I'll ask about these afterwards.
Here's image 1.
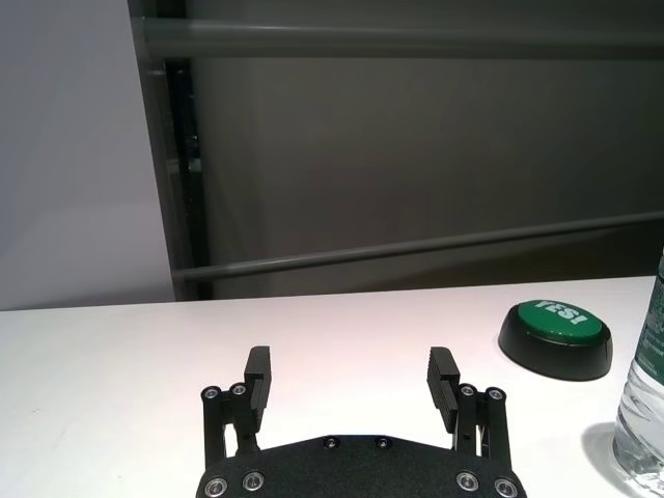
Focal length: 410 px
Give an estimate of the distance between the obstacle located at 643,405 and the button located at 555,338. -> 3.7 in.
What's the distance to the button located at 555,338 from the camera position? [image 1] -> 12.7 in.
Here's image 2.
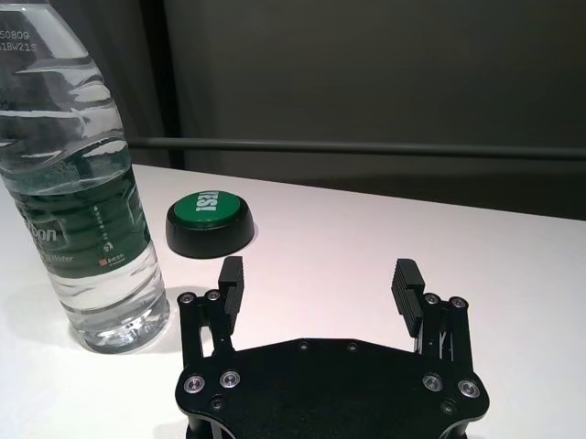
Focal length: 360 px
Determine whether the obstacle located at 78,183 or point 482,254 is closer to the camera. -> The obstacle located at 78,183.
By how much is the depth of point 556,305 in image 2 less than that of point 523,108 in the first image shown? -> 25.2 in.
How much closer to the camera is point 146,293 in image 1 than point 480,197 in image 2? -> 14.7 in.
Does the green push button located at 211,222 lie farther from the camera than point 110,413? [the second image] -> Yep.
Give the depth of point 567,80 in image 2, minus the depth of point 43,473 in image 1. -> 19.0 in.
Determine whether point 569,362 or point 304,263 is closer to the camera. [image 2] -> Point 569,362.
